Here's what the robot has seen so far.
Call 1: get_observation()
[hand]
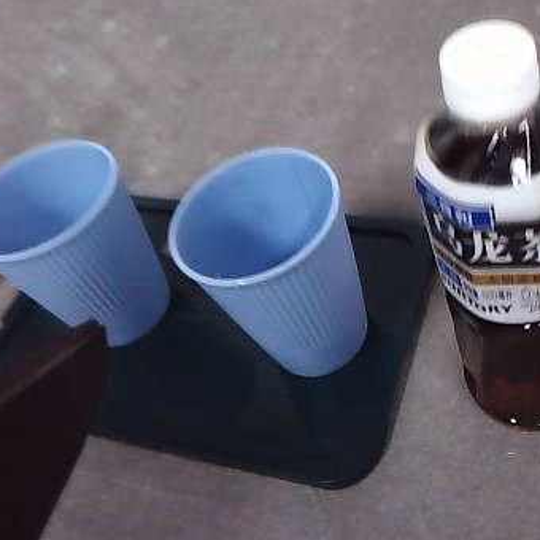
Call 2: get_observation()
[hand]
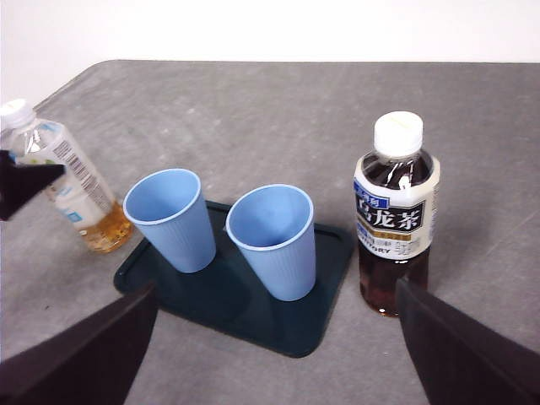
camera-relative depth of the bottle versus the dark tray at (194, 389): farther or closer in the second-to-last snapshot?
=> closer
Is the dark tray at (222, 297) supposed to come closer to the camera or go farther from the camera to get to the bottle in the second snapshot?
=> closer
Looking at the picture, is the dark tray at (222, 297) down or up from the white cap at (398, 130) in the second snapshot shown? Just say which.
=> down
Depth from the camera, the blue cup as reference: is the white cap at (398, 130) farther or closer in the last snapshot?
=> closer
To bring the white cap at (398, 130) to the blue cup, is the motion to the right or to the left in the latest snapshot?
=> left
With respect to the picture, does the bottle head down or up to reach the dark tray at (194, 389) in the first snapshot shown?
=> down
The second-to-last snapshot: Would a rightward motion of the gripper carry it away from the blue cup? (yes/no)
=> yes
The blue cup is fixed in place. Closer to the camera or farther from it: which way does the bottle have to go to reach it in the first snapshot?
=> farther
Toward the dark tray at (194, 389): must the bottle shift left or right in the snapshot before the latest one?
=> left
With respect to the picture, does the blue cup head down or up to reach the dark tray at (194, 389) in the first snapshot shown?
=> down
